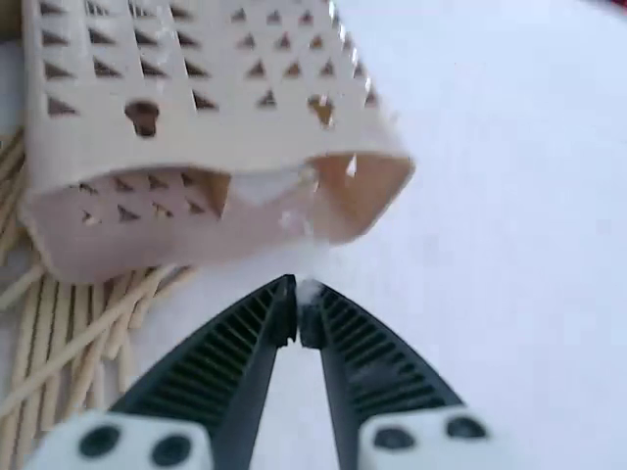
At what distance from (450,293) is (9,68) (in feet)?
0.877

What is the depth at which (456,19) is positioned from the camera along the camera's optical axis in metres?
0.336

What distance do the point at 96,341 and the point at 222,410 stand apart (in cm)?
13.3

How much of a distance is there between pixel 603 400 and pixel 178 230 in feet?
0.811

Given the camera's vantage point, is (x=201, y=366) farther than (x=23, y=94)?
No

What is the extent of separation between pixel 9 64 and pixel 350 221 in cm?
20.1

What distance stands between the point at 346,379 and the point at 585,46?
0.386m

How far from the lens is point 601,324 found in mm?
264

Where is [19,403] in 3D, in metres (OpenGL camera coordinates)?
(-0.121, -0.067, -0.175)

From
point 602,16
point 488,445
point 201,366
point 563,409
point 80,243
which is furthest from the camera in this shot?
point 602,16

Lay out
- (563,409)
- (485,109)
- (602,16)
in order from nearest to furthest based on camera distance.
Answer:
(563,409) < (485,109) < (602,16)

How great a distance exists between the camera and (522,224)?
277mm

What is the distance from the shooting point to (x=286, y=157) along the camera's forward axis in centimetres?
14.9

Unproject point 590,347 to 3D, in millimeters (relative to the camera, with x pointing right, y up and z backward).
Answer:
(154, -64, -256)

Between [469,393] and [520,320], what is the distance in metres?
0.055

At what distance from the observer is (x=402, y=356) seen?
0.099 meters

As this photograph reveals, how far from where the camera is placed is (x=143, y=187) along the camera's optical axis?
8.80 inches

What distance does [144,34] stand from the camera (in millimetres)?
167

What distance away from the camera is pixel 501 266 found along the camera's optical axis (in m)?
0.261

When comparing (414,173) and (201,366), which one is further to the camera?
(414,173)

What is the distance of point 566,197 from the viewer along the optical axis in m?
0.294

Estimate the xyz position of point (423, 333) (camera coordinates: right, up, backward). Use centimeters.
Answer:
(5.3, -5.2, -23.3)

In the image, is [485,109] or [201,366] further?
[485,109]
